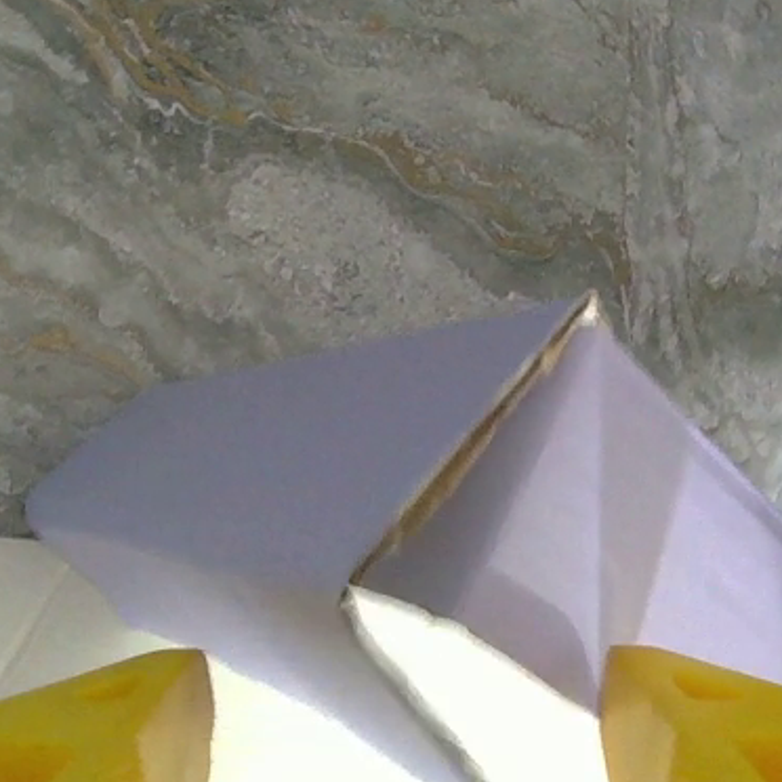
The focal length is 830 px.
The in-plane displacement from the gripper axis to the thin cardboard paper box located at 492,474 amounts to 1.0 cm to the right and 2.0 cm up.
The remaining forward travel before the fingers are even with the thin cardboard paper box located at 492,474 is 1.5 cm.
